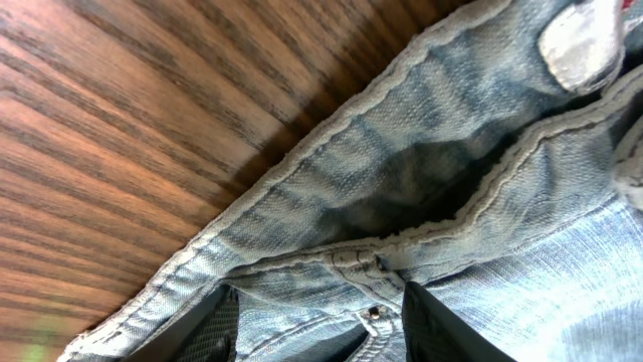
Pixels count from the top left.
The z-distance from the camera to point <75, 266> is 8.0 cm.
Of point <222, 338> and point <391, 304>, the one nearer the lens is point <222, 338>.
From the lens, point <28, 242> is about 7.1 cm away.
